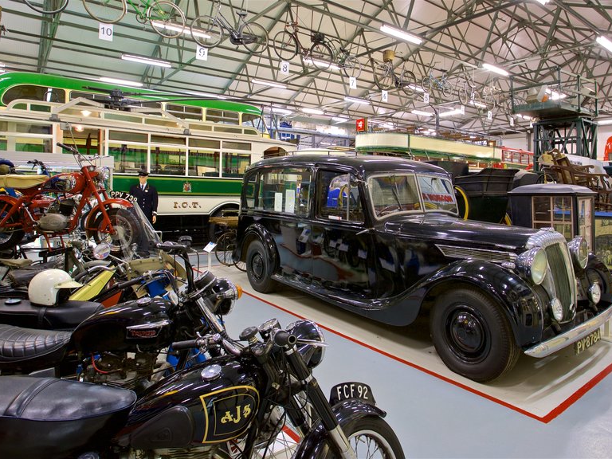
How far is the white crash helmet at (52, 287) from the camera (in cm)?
225.4
